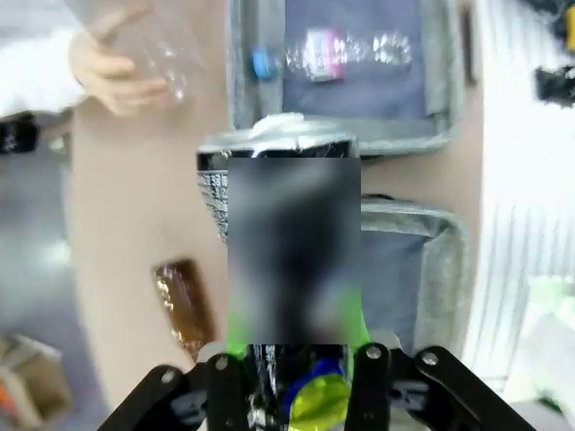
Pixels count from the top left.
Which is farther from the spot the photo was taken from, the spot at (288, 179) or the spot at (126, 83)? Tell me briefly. The spot at (126, 83), I'd say.
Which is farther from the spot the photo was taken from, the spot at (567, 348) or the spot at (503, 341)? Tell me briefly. The spot at (503, 341), I'd say.
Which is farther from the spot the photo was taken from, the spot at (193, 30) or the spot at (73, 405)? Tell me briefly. The spot at (73, 405), I'd say.
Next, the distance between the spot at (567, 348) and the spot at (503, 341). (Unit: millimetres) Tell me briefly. Close to 139 millimeters.
